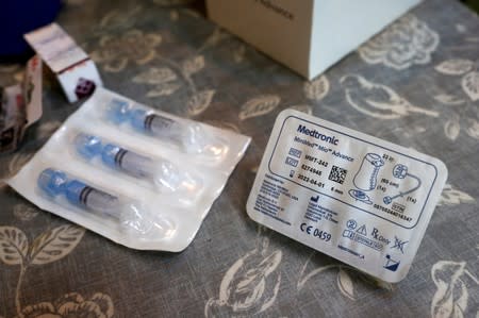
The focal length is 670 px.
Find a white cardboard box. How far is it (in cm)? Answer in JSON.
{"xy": [65, 61], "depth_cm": 50.1}
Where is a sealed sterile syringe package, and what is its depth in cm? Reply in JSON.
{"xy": [131, 172], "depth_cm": 46.1}
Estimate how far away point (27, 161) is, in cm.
48.3
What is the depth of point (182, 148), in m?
0.472
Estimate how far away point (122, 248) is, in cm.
43.3
